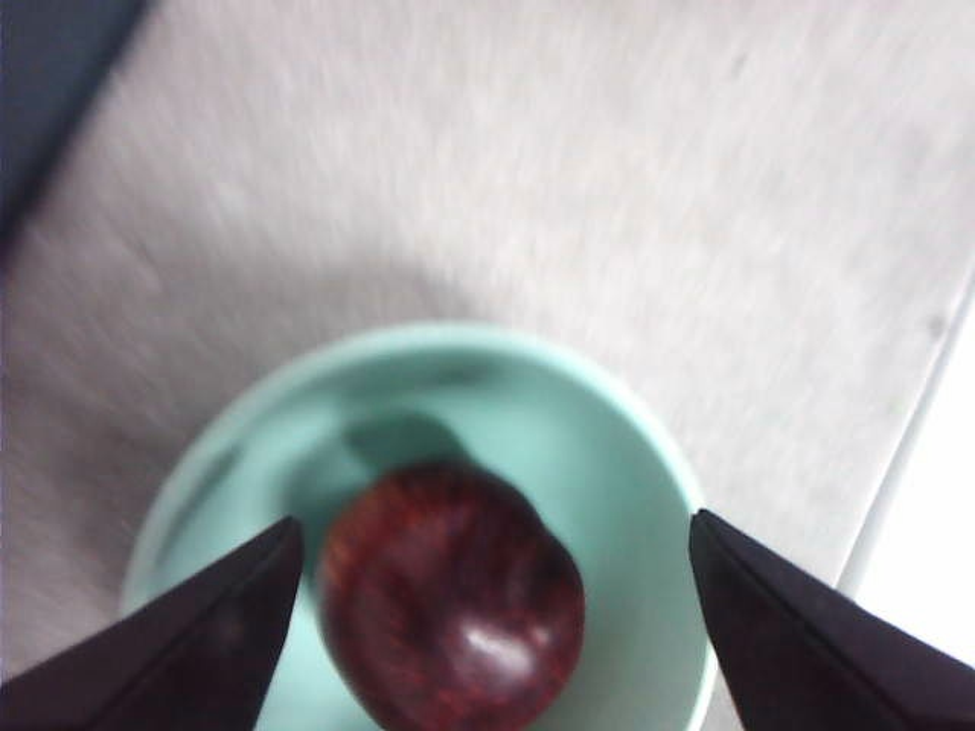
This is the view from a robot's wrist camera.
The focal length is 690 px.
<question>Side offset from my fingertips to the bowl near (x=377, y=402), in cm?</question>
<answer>3.3cm to the left.</answer>
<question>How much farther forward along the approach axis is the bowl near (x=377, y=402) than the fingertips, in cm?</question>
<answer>Roughly 6.4cm.</answer>
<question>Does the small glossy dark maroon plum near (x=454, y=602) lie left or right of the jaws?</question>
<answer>Left.</answer>
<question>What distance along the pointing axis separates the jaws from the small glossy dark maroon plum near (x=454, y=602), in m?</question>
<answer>Roughly 0.015m.</answer>
